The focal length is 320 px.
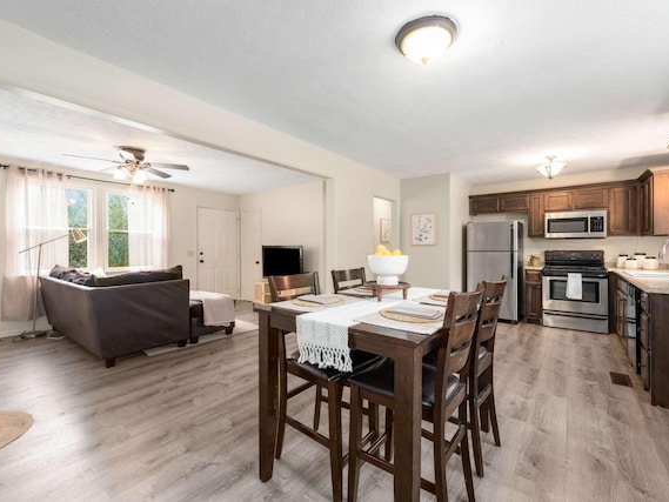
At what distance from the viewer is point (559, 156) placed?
404cm

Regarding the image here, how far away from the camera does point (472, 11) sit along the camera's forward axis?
1.55 metres

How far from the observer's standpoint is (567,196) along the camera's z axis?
486cm

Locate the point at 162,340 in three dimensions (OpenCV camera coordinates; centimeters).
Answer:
(-188, 98, 345)

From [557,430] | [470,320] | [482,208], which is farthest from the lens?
[482,208]

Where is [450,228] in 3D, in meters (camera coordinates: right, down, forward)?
(1.76, -0.34, 4.88)

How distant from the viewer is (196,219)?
621cm

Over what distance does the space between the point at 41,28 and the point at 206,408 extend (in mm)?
2515

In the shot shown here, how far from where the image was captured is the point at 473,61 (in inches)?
77.5

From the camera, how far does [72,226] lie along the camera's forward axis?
466cm

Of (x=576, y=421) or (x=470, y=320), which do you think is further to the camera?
(x=576, y=421)

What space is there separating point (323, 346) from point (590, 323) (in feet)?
15.2

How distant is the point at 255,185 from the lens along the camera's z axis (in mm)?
5977

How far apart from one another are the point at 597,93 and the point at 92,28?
10.8 ft

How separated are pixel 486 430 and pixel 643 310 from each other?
1.89 metres

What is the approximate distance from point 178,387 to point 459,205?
462 cm

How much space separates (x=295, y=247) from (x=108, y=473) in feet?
14.6

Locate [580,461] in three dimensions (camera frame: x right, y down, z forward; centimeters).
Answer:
(136, 117, 180)

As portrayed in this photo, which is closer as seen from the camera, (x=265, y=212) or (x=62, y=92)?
(x=62, y=92)

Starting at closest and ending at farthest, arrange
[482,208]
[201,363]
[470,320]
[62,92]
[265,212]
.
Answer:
1. [470,320]
2. [62,92]
3. [201,363]
4. [482,208]
5. [265,212]

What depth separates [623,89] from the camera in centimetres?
233

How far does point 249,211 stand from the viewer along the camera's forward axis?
6965 mm

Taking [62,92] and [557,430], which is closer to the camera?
[62,92]
